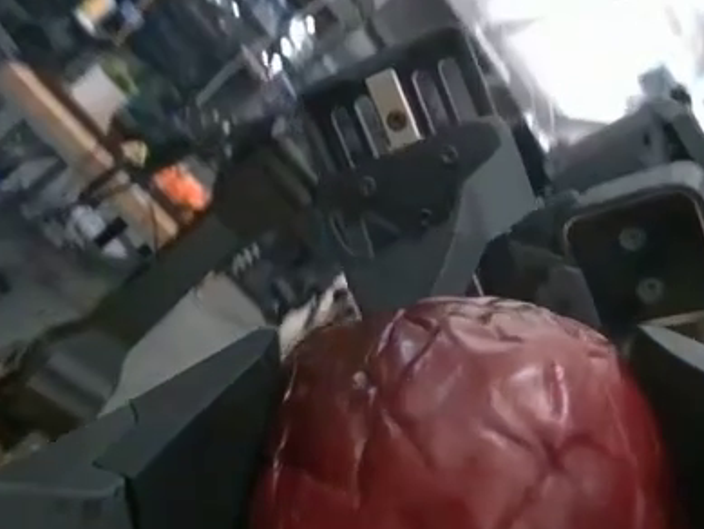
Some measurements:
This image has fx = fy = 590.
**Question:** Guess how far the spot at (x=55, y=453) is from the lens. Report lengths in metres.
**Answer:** 0.07 m

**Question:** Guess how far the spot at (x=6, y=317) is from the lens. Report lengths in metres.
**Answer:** 2.10 m

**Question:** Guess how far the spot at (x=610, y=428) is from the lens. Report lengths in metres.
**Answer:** 0.08 m

